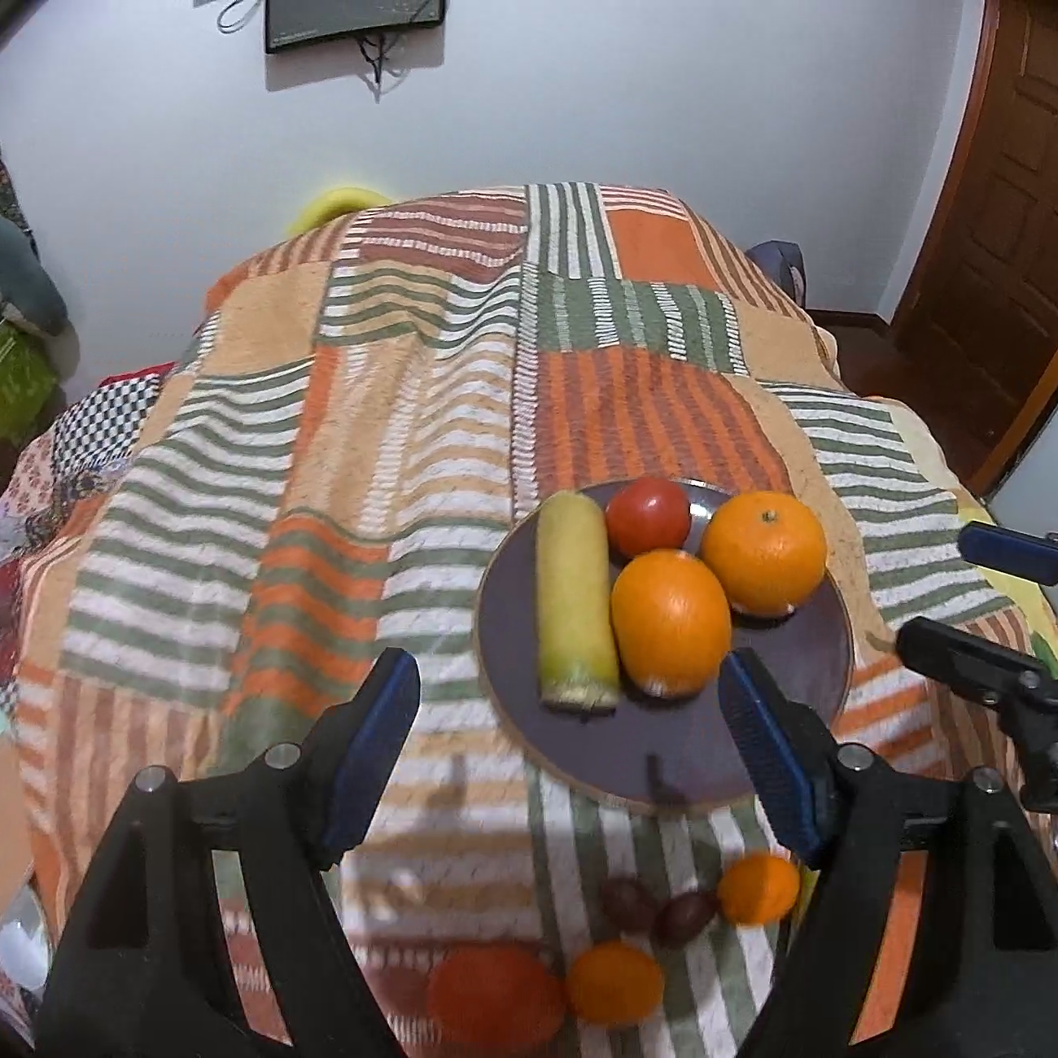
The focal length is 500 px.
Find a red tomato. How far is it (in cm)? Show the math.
Pixel: (649, 516)
Opposite edges: (605, 523), (688, 507)
Span in the image = √((688 - 605)² + (523 - 507)²) = 85 px
True span ≈ 4.5 cm
Depth = focal length × true span / span in the image = 500 × 4.5 / 85 = 26.5 cm
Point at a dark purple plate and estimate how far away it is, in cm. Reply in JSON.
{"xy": [657, 754], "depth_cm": 20.3}
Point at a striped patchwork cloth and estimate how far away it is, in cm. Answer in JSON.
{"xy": [391, 383], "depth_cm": 34.4}
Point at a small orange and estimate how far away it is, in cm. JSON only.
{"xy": [766, 545], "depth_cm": 22.6}
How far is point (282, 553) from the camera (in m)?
0.235
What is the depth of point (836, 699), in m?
0.206
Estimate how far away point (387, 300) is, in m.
0.378
